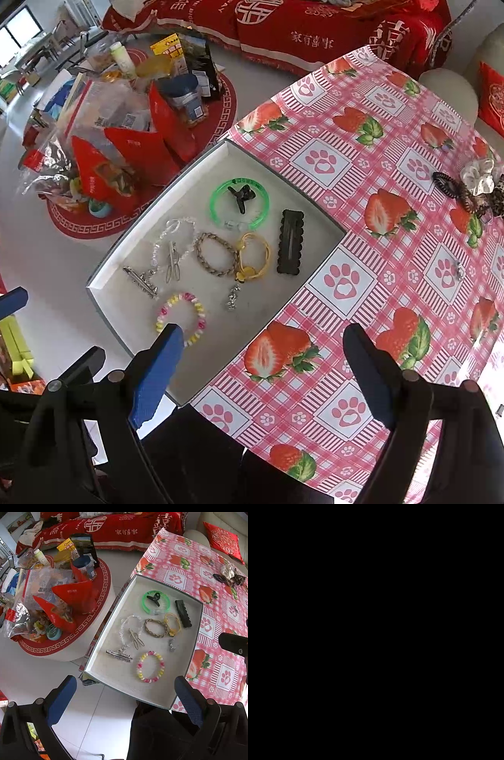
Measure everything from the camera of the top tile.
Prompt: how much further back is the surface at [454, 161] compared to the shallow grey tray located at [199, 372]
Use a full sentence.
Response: Measured from the camera, the surface at [454, 161] sits behind the shallow grey tray located at [199, 372] by 1.8 inches.

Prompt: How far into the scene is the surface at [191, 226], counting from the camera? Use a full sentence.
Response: Measured from the camera, the surface at [191, 226] is 12.3 inches away.

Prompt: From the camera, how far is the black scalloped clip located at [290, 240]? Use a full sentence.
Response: The estimated depth of the black scalloped clip located at [290, 240] from the camera is 11.5 inches.

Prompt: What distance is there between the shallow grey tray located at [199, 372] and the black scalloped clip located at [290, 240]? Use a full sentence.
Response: The estimated distance from the black scalloped clip located at [290, 240] to the shallow grey tray located at [199, 372] is 7.9 inches.

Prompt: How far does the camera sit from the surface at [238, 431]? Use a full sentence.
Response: The camera's distance to the surface at [238, 431] comes out to 9.7 inches.

